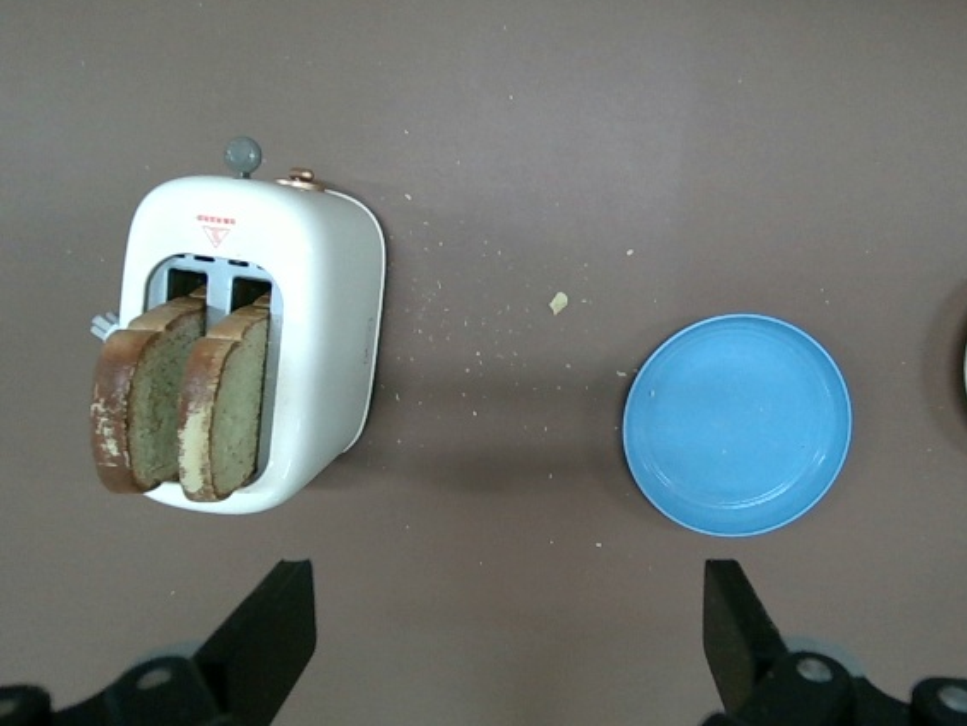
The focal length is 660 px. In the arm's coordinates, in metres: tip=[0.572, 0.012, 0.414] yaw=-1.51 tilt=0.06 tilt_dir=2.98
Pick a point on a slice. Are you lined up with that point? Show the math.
Slice: pixel (142, 359)
Spot straight below the gripper: (547, 323)
Error right in the image ≈ -0.218 m
Error up in the image ≈ 0.017 m, after correcting for the viewing angle (in raw pixels, the point is below the landing spot)
Image right, in the arm's axes = (cos(yaw), sin(yaw)) = (cos(-1.51), sin(-1.51)) = (0.061, -0.998)
Image up, in the arm's axes = (-sin(yaw), cos(yaw)) = (0.998, 0.061)
Move = error right × image right + error up × image up = -0.218 × (0.061, -0.998) + 0.017 × (0.998, 0.061) = (0.004, 0.219) m
Target = tip + move = (0.572, 0.012) + (0.004, 0.219) = (0.576, 0.231) m
Length of the move = √(0.004² + 0.219²) = 0.219 m
Lined up (within 0.02 m)? 0.219 ≥ 0.02, so no
